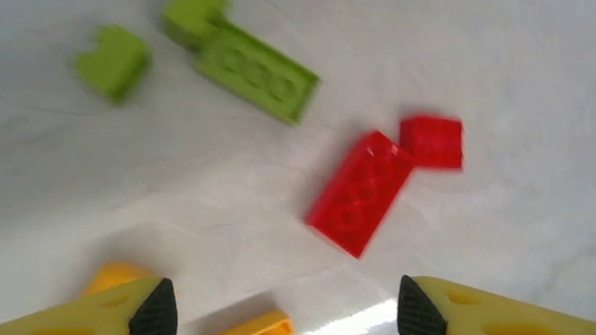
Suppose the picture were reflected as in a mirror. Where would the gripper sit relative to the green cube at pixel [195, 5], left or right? left
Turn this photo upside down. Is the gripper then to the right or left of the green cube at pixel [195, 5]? left
